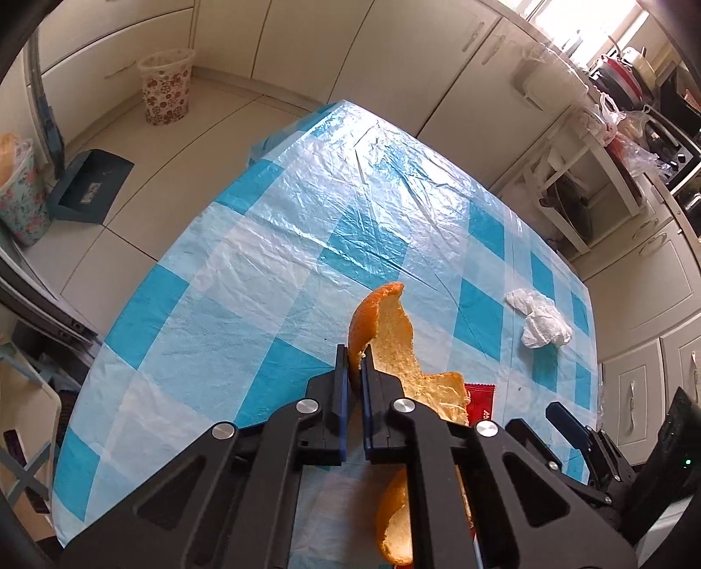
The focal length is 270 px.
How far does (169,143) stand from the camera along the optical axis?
2.167 ft

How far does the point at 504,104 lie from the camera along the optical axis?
64.9 centimetres

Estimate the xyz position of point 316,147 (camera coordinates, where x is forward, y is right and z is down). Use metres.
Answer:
(0.214, -0.028, -0.120)

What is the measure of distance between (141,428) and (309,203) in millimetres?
177

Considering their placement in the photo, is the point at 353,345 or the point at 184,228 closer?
the point at 353,345

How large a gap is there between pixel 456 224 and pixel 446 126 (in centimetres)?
80.5

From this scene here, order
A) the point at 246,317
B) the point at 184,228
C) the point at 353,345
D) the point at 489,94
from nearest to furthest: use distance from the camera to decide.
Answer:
the point at 353,345
the point at 246,317
the point at 184,228
the point at 489,94

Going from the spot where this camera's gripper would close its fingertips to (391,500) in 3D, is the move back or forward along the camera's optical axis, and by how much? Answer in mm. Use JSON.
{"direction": "back", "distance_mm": 38}

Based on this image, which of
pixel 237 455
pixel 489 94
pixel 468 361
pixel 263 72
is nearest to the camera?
pixel 237 455

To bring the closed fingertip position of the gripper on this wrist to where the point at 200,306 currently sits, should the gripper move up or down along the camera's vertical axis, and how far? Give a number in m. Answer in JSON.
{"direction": "up", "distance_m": 0.023}

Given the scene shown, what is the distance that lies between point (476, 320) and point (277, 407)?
163mm

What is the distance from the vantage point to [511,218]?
0.297m

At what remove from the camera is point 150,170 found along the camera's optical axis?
59.8 cm

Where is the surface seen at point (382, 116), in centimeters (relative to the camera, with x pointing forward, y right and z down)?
(86.9, 12.6, -63.2)

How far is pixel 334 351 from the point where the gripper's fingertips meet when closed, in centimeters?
1.9

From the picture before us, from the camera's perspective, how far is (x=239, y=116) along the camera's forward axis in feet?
2.694

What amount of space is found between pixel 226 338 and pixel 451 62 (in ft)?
3.179

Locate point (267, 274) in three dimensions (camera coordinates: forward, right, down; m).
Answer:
(0.152, -0.047, -0.006)

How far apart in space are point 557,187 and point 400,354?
97.4cm

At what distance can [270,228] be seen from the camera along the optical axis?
164mm

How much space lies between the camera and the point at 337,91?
82.9 centimetres

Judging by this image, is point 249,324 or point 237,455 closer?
point 237,455

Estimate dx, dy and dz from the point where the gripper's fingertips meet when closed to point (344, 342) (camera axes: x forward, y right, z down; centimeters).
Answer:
(2.1, -0.2, -0.2)

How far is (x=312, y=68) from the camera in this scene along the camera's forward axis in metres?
0.764

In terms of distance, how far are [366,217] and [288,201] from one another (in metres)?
0.059

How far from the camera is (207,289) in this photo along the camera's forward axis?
133 mm

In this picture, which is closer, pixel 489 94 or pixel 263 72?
pixel 489 94
